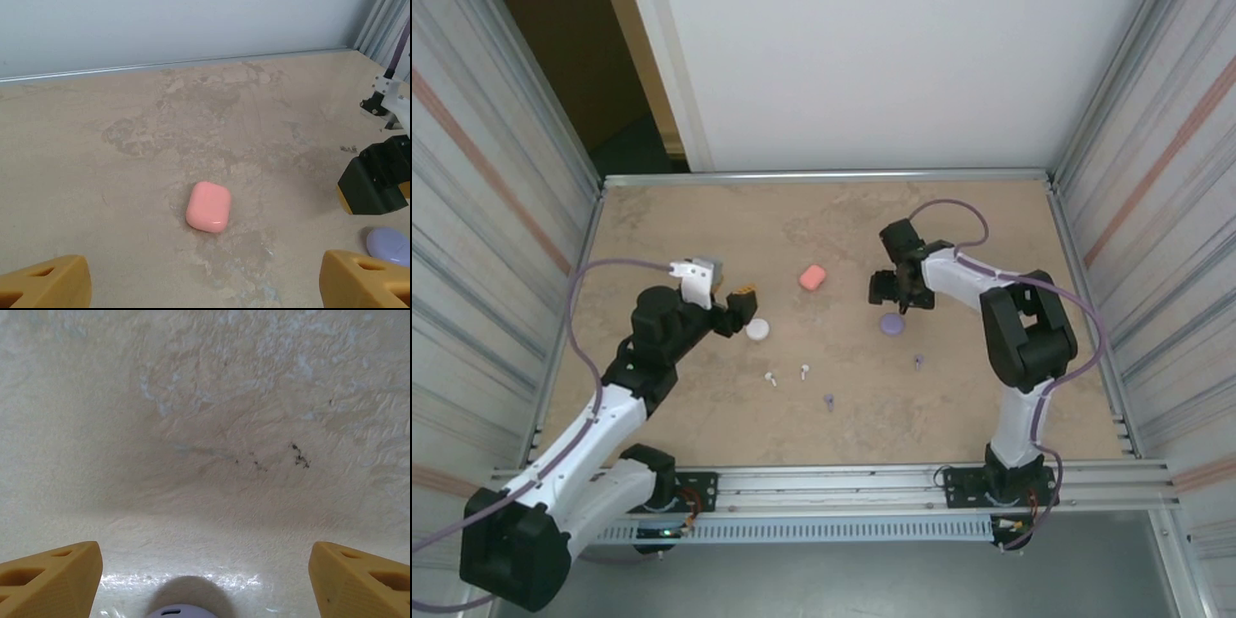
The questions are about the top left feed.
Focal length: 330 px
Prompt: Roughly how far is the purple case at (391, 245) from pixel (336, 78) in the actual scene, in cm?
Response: About 41.0 centimetres.

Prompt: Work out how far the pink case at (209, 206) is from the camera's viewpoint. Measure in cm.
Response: About 35.3 centimetres.

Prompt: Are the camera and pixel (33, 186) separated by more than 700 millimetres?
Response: Nope.

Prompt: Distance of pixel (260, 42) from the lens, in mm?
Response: About 777 millimetres.

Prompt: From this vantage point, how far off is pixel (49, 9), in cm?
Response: About 52.1 centimetres.

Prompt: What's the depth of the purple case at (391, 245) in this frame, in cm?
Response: About 36.2 centimetres.

